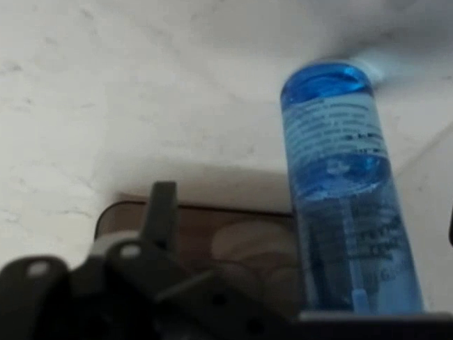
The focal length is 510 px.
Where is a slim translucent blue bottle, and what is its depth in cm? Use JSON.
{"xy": [360, 277], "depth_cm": 14.0}
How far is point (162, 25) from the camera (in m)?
0.15
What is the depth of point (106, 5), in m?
0.14
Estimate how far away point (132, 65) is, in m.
0.16
